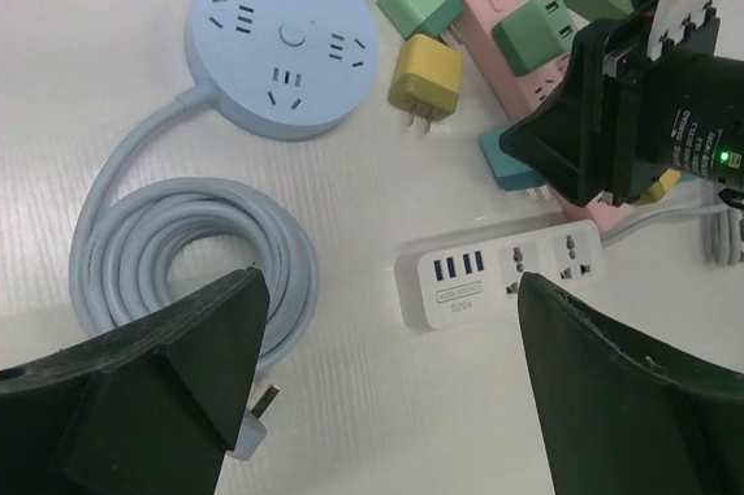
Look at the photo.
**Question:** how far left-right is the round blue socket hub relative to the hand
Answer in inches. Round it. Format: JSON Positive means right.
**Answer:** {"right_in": -3}

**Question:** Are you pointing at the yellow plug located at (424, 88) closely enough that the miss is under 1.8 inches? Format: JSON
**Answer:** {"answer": false}

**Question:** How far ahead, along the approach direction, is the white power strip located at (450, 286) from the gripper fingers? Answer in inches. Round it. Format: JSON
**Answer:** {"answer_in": 3}

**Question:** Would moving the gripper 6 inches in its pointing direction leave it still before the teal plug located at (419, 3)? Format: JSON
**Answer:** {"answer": true}

